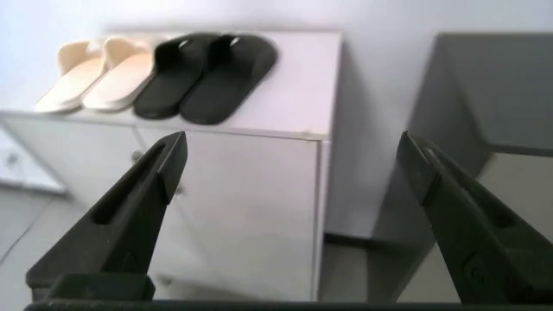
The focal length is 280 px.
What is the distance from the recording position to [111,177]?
0.55 m

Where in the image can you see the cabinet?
(259,207)
